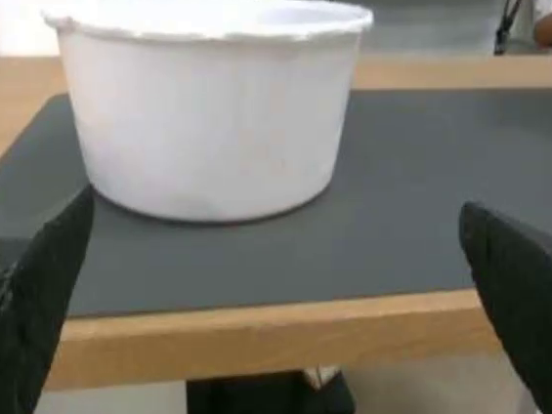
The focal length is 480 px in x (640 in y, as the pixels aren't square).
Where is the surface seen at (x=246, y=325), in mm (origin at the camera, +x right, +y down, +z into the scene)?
(-15, 45, 241)

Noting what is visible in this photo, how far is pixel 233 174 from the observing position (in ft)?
0.959

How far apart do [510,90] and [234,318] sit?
57.7 cm

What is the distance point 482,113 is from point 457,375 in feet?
3.561

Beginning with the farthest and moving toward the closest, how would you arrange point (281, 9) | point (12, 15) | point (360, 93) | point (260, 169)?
point (12, 15) → point (360, 93) → point (281, 9) → point (260, 169)

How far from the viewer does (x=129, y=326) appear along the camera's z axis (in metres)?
0.232

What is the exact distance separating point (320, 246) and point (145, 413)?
878 millimetres

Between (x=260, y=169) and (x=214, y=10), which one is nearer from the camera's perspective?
(x=260, y=169)

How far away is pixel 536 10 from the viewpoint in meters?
2.087

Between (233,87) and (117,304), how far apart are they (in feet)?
0.361

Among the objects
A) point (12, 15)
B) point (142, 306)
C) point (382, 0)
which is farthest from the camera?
point (382, 0)

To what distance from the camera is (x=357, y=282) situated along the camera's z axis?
0.878 feet

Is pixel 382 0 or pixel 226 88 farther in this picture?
pixel 382 0

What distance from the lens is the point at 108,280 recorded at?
0.253 meters

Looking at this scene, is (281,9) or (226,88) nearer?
(226,88)

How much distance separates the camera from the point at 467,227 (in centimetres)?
12.7

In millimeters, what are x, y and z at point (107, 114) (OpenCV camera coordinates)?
(-102, -42, 280)

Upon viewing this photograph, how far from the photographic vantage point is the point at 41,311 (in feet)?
0.322

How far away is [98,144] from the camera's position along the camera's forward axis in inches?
11.67

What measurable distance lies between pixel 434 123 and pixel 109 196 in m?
0.354

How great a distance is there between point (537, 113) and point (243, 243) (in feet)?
1.416

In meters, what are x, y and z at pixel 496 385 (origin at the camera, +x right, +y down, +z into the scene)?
(0.659, 0.402, 1.462)

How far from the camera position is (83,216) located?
0.123m
